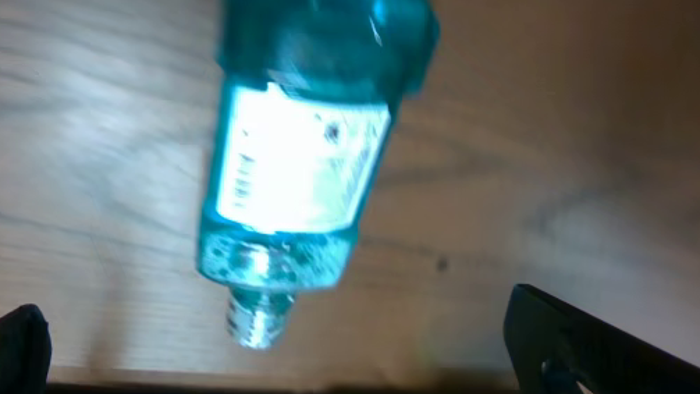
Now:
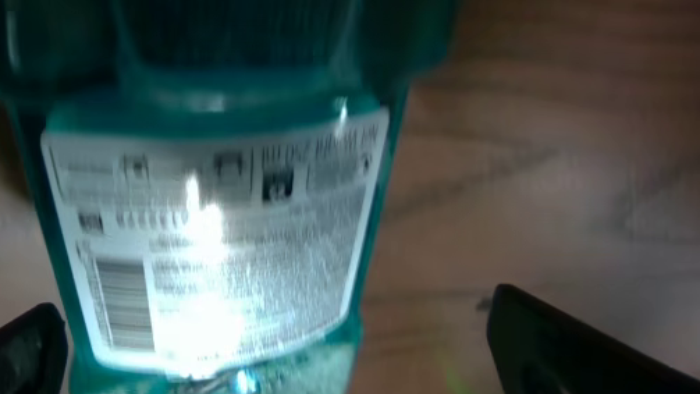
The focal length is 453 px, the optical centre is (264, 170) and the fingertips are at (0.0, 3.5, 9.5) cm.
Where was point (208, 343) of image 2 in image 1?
[277, 211]
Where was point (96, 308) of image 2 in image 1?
[228, 179]
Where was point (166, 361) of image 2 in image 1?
[252, 218]
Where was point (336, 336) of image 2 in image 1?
[342, 233]
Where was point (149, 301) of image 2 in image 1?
[254, 180]
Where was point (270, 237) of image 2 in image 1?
[324, 160]
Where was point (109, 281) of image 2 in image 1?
[240, 166]
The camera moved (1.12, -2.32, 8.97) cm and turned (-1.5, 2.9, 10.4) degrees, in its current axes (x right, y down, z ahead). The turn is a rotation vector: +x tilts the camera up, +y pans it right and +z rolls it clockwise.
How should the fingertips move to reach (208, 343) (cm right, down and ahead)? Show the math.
Match in image 1: (277, 211)
Lens distortion: small
Without the rotation = (277, 211) rotated by (1.5, -2.9, -10.4) degrees = (260, 198)
Disparity in y = 198 - 343 = -145 px
Pixels from centre = 198 - 170 = 28 px
Depth = (focal length × move down - pixels from centre × move ahead) / disparity = (453 × (-2.32) - 28 × 8.97) / (-145) = (-1050.96 - 251.16) / (-145) = -1302.12 / (-145) = 9.0 cm
Right of the camera = (x - centre x) × depth / focal length = (208 - 264) × 9.0 / 453 = -1.1 cm
Down from the camera = (y - centre y) × depth / focal length = (343 - 170) × 9.0 / 453 = 3.4 cm
From the fingertips = (right, down, depth) - fingertips = (-1.1, 3.4, 9.0) - (0.0, 3.5, 9.5) = (-1.1, -0.1, -0.5) cm
Between the fingers? yes
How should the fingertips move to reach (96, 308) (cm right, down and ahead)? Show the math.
Match in image 1: (228, 179)
Lens distortion: small
Without the rotation = (228, 179) rotated by (1.5, -2.9, -10.4) degrees = (206, 176)
Disparity in y = 176 - 308 = -132 px
Pixels from centre = 176 - 170 = 6 px
Depth = (focal length × move down - pixels from centre × move ahead) / disparity = (453 × (-2.32) - 6 × 8.97) / (-132) = (-1050.96 - 53.82) / (-132) = -1104.78 / (-132) = 8.4 cm
Right of the camera = (x - centre x) × depth / focal length = (96 - 264) × 8.4 / 453 = -3.1 cm
Down from the camera = (y - centre y) × depth / focal length = (308 - 170) × 8.4 / 453 = 2.6 cm
From the fingertips = (right, down, depth) - fingertips = (-3.1, 2.6, 8.4) - (0.0, 3.5, 9.5) = (-3.1, -0.9, -1.1) cm
Between the fingers? maybe
